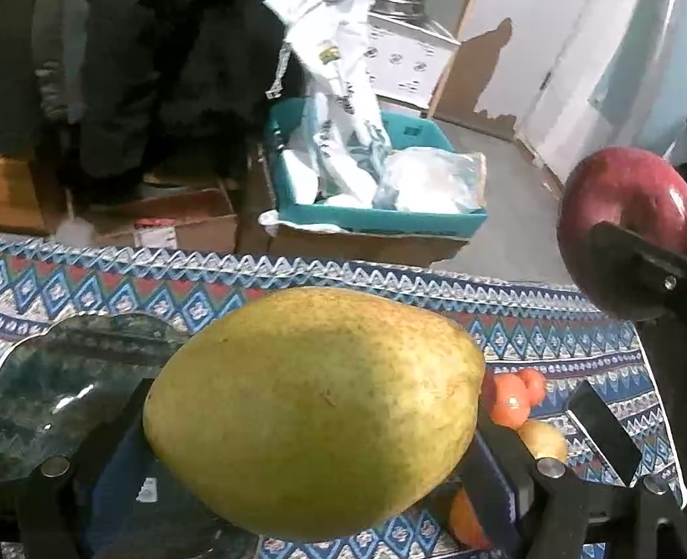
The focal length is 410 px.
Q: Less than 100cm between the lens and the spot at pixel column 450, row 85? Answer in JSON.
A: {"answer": false}
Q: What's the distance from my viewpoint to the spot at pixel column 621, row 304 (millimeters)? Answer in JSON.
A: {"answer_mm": 123}
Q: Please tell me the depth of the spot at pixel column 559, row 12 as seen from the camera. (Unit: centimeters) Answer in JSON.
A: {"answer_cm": 133.4}
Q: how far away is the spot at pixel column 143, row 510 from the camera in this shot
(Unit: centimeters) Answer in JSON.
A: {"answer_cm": 24.8}
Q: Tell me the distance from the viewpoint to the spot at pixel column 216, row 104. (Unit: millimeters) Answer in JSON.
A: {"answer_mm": 558}
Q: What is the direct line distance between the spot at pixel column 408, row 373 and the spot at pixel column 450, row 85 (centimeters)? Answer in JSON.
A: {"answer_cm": 184.2}
